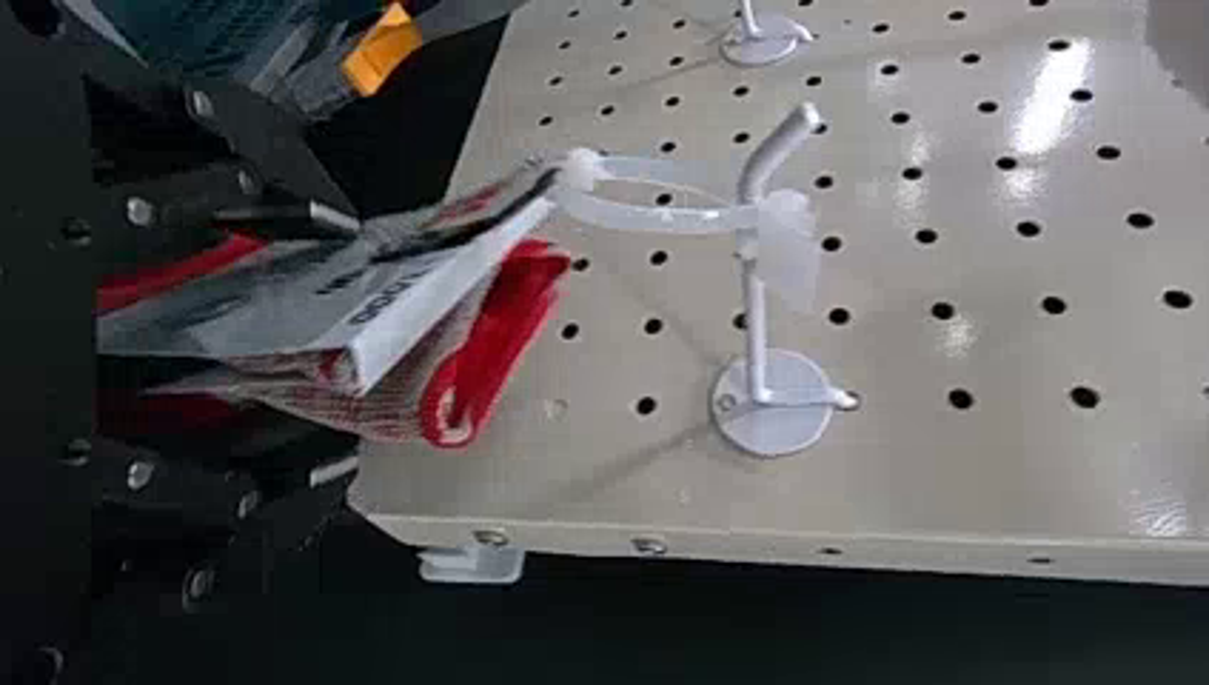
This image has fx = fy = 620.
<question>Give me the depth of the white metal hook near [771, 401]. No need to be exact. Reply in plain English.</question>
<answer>Roughly 18cm from the viewpoint.</answer>
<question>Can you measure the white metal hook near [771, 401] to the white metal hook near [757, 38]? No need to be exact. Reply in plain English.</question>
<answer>18cm</answer>
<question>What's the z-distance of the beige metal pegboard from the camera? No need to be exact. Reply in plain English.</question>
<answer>Maybe 20cm.</answer>
